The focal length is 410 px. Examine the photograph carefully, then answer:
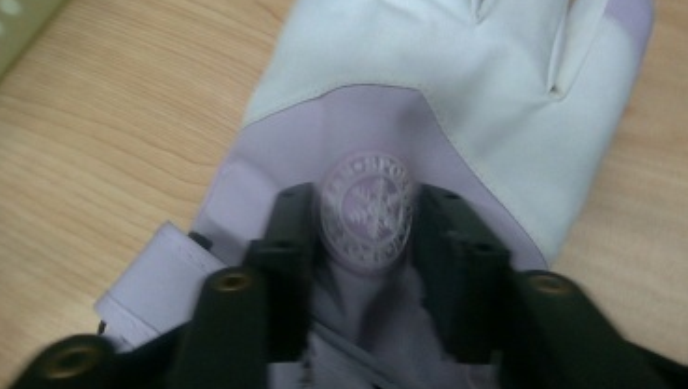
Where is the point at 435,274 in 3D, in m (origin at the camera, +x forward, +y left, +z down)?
(0.079, -0.018, 0.016)

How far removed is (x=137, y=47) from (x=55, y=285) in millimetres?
133

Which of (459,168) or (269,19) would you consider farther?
(269,19)

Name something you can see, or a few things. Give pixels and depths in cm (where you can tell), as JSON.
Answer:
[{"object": "round emblem", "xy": [366, 211], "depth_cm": 9.0}, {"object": "top glove", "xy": [454, 71]}]

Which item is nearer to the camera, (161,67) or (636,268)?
(636,268)

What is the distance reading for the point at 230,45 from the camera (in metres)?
0.215

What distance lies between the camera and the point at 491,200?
0.099m

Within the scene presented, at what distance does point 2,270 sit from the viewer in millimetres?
180

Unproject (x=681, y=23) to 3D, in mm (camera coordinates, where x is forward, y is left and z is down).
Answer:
(192, -153, -78)

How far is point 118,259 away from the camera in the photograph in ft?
0.580

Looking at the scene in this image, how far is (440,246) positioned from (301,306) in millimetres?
29

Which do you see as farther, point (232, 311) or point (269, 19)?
point (269, 19)

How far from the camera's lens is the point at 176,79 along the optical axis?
0.692 ft

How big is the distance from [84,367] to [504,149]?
9.6 centimetres

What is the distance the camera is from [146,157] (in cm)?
19.5

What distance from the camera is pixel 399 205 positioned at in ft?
0.298

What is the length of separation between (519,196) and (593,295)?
81 millimetres

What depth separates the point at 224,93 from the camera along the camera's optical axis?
0.670ft
